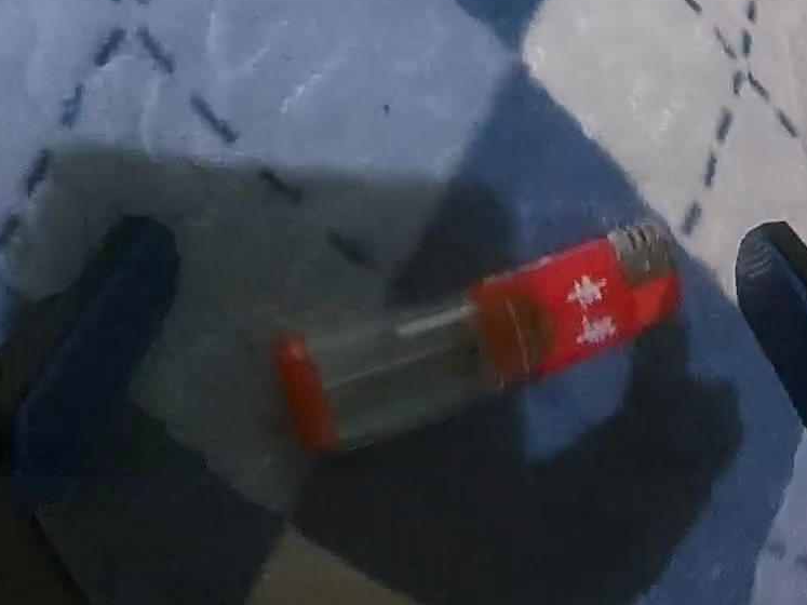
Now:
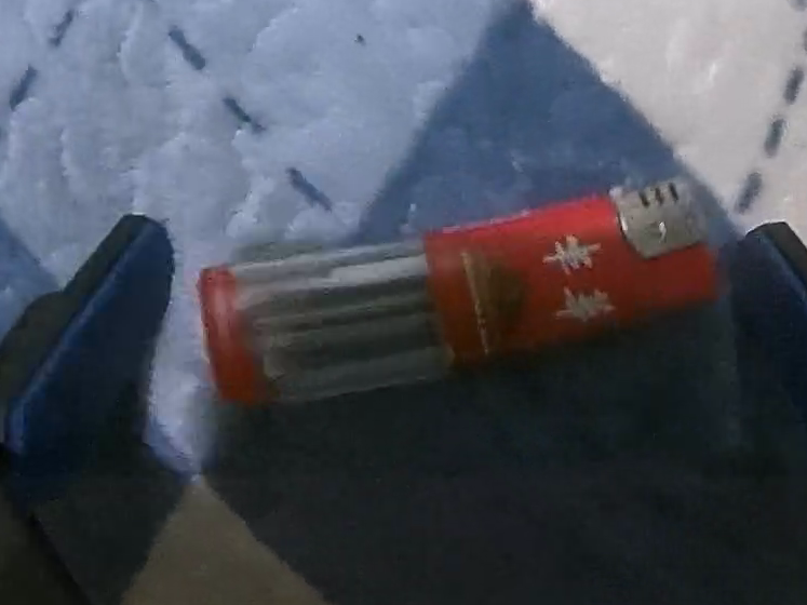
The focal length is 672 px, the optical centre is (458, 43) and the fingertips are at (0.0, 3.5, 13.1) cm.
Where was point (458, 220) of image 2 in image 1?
[490, 270]
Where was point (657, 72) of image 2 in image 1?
[625, 122]
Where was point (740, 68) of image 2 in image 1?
[686, 113]
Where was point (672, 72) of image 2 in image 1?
[636, 121]
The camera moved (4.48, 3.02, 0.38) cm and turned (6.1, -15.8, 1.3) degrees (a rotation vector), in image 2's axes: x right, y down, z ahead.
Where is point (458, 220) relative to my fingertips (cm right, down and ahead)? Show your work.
Same point in image 1: (490, 270)
Lens distortion: small
Corrected for the turn = (490, 270) rotated by (-6.1, 15.8, -1.3) degrees = (696, 366)
Disparity in x = 696 - 458 = 238 px
Pixels from centre = 696 - 458 = 238 px
Depth = (focal length × move right - pixels from centre × move ahead) / disparity = (672 × 4.48 - 238 × 0.38) / 238 = (3010.56 - 90.44) / 238 = 2920.12 / 238 = 12.3 cm
Right of the camera = (x - centre x) × depth / focal length = (458 - 458) × 12.3 / 672 = 0.0 cm
Down from the camera = (y - centre y) × depth / focal length = (220 - 43) × 12.3 / 672 = 3.2 cm
From the fingertips = (right, down, depth) - fingertips = (0.0, 3.2, 12.3) - (0.0, 3.5, 13.1) = (0.0, -0.3, -0.8) cm
Between the fingers? yes
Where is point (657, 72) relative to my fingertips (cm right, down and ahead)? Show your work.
Same point in image 1: (625, 122)
Lens distortion: small
Corrected for the turn = (625, 122) rotated by (-6.1, 15.8, -1.3) degrees = (851, 204)
Disparity in x = 851 - 657 = 194 px
Pixels from centre = 851 - 458 = 393 px
Depth = (focal length × move right - pixels from centre × move ahead) / disparity = (672 × 4.48 - 393 × 0.38) / 194 = (3010.56 - 149.34) / 194 = 2861.22 / 194 = 14.7 cm
Right of the camera ≈ 4.5 cm
Down from the camera ≈ 0.7 cm
From the fingertips = (right, down, depth) - fingertips = (4.5, 0.7, 14.7) - (0.0, 3.5, 13.1) = (4.5, -2.8, 1.6) cm
Between the fingers? no
